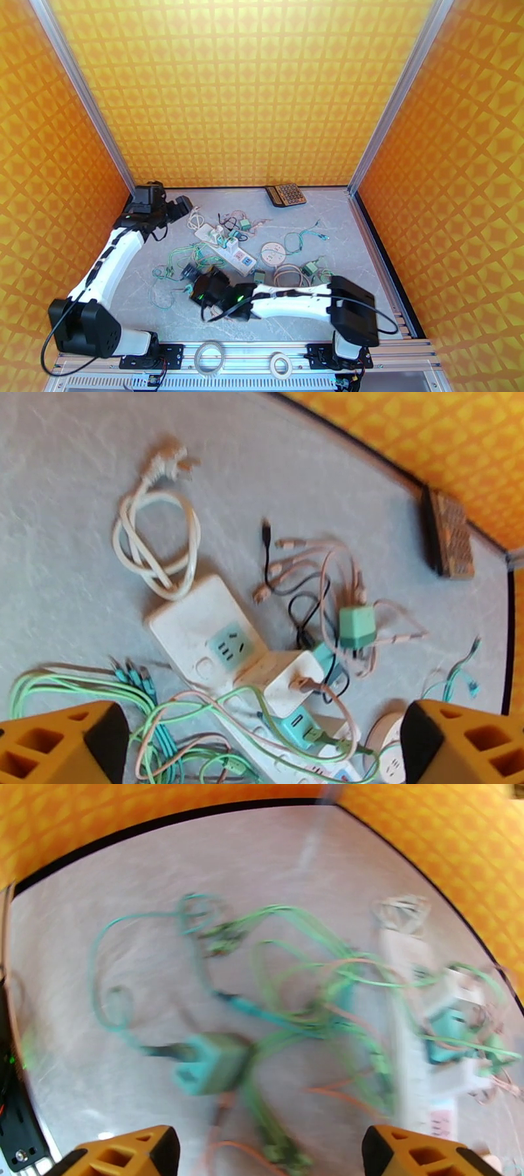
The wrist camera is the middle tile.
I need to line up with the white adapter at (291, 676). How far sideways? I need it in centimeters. Right by 2.3 centimeters
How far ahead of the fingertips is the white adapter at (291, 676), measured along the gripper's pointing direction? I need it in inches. 5.1 inches
